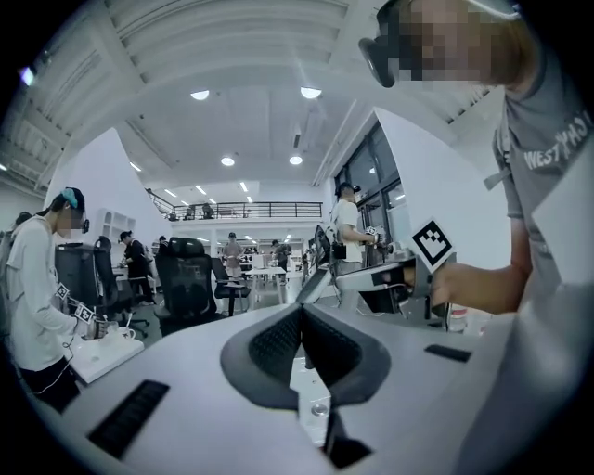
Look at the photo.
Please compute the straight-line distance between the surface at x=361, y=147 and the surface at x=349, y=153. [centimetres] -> ~52.3 cm
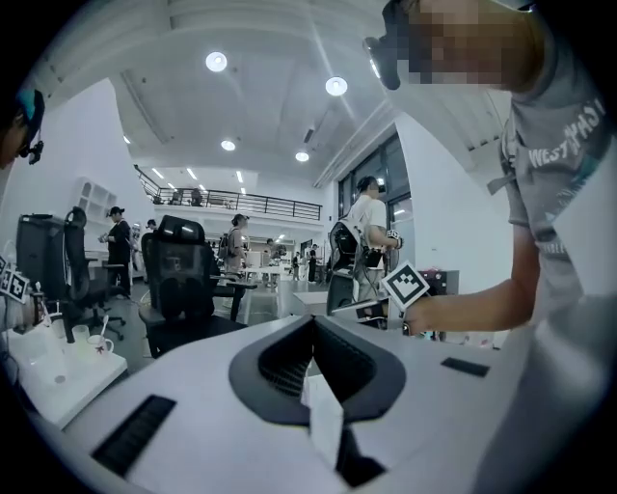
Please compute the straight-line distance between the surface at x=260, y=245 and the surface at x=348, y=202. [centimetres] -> ~425.1 cm
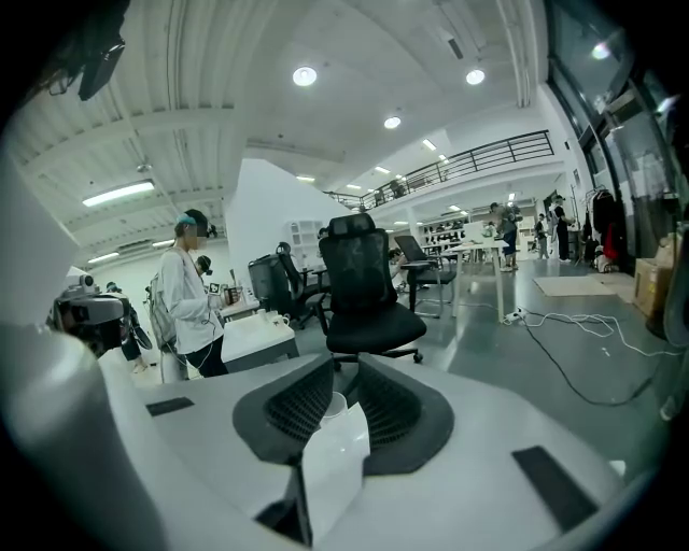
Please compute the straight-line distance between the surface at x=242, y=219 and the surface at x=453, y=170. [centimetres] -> ~637.1 cm
